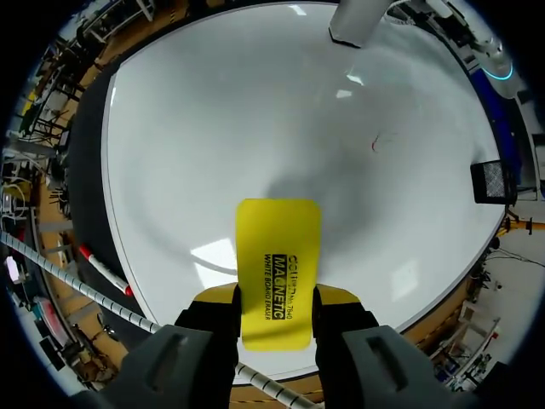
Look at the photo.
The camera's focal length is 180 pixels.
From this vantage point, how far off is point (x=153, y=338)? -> 1.6 inches.
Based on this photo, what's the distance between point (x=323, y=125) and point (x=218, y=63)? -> 6.1 inches.
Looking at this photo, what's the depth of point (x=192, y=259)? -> 6.5 inches.
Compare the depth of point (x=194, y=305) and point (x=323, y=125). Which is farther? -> Point (x=323, y=125).
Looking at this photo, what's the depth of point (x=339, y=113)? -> 6.5 inches.
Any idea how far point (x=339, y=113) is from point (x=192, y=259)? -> 8.5 inches.
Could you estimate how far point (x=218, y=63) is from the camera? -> 6.3 inches.
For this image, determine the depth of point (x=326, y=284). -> 6.6 inches.
